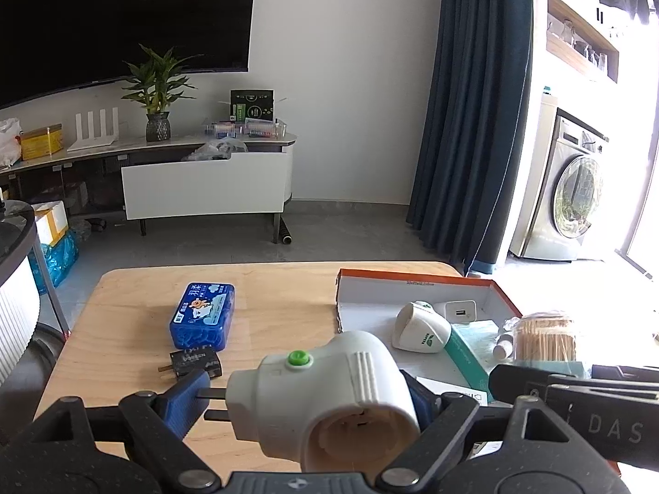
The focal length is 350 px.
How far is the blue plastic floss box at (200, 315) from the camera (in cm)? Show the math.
Physical size ≈ 6.2 cm
Opposite edges: (173, 314), (231, 318)
Apparent size = sqrt((231 - 173)^2 + (318 - 314)^2) = 58 px
Depth = focal length * physical size / apparent size = 350 * 6.2 / 58 = 37.4 cm
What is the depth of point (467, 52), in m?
1.013
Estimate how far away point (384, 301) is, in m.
0.437
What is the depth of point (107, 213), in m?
1.280
